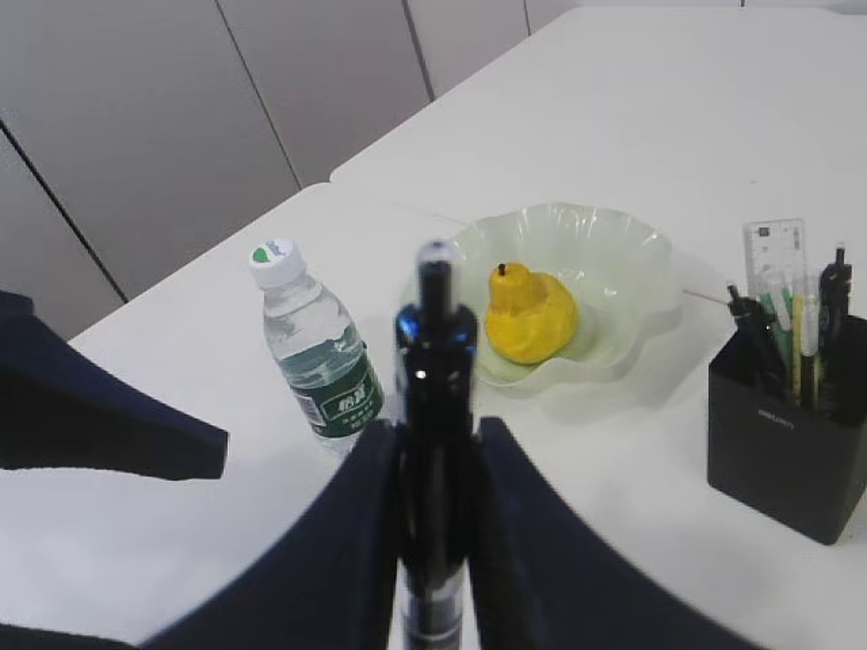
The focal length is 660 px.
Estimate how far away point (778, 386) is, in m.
0.38
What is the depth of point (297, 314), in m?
0.45
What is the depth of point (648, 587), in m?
0.07
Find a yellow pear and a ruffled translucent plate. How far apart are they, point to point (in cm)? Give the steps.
Yellow pear: at (531, 318), depth ≈ 50.1 cm
Ruffled translucent plate: at (610, 257), depth ≈ 57.6 cm
Offset in the image plane ≈ 9.4 cm
Depth offset = 57.6 - 50.1 = 7.5 cm
Distance = √(offset in the image plane² + depth offset²) = √(9.4² + 7.5²) = 12.0 cm
